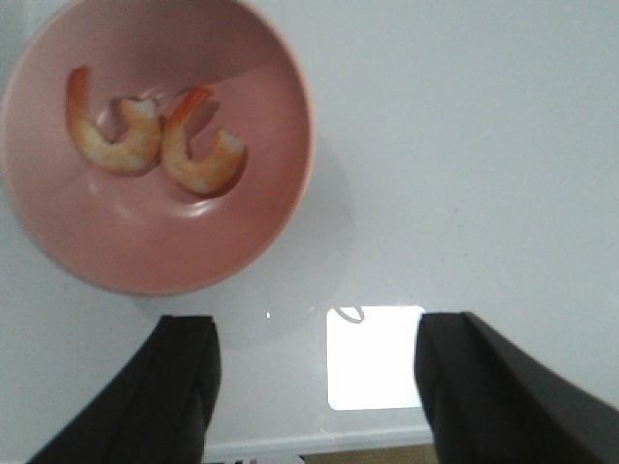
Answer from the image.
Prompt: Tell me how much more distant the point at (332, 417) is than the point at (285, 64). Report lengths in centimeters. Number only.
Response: 5.7

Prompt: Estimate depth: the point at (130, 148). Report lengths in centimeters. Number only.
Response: 25.0

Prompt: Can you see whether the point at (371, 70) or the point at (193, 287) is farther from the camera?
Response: point at (371, 70)

